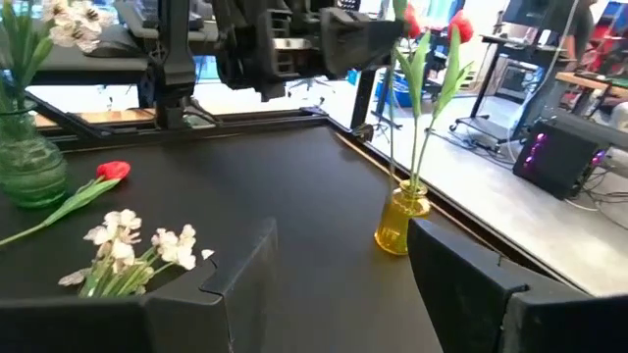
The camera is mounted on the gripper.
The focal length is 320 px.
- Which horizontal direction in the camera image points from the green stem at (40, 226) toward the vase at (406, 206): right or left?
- right
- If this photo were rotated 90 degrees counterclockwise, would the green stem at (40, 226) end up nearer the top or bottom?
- bottom
